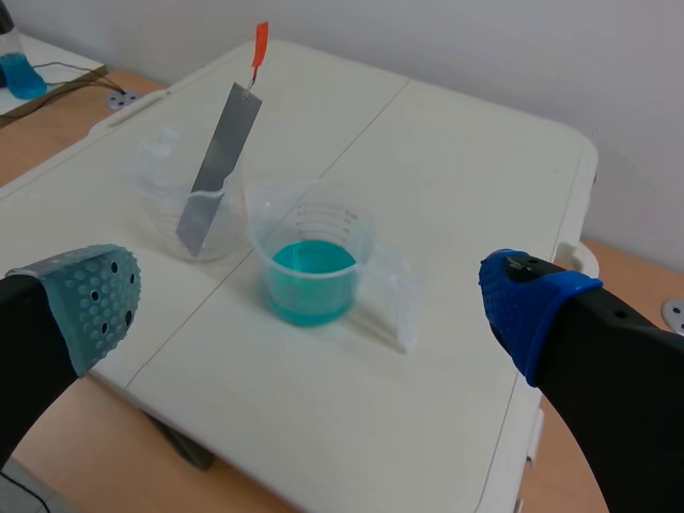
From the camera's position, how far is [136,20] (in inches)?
35.28

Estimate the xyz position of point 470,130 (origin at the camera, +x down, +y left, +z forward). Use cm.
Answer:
(-16.2, -16.2, 55.0)

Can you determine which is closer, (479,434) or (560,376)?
(560,376)

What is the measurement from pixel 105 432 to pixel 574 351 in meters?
0.575

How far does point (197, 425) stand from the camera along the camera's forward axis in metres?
0.297

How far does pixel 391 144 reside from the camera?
0.522 meters

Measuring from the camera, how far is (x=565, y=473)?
1.635 ft

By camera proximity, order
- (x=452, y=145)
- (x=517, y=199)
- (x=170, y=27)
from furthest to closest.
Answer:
(x=170, y=27) → (x=452, y=145) → (x=517, y=199)

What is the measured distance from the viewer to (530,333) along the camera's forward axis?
0.093 metres

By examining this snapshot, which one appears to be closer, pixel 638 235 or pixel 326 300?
pixel 326 300

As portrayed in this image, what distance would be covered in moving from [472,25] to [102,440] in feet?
2.456

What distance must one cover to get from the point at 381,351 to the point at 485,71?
512 millimetres

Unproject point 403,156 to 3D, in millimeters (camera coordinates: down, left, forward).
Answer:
(-118, -67, 507)

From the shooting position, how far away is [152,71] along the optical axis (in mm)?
985

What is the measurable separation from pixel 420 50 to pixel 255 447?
2.057 ft

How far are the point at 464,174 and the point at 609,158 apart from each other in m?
0.318

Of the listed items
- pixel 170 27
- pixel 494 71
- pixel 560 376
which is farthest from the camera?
pixel 170 27

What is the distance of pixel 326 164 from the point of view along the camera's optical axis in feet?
1.609

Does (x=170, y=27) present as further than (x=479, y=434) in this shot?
Yes

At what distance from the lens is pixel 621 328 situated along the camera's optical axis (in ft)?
0.230

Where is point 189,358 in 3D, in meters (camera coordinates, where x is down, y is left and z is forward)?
(0.083, 0.125, 0.329)

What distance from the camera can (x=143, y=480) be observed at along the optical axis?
473 millimetres

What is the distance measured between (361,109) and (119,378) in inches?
17.00
